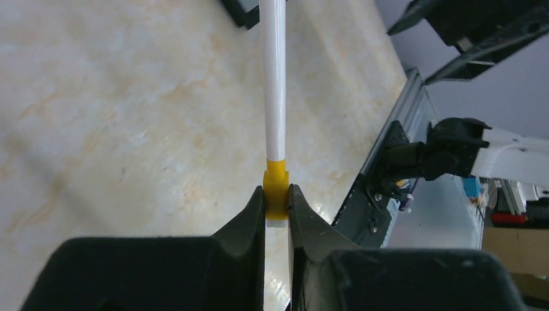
Checking point (x=492, y=232) against the yellow cap @ (x=276, y=184), the one with less depth is the yellow cap @ (x=276, y=184).
The distance from point (x=24, y=110) to the thin white pen @ (x=273, y=85) is 188 millimeters.
Seen from the camera, of the thin white pen @ (x=273, y=85) and point (x=218, y=31) the further one is point (x=218, y=31).
Of the two, point (x=155, y=23) and point (x=390, y=15), the one nearest the camera is point (x=155, y=23).
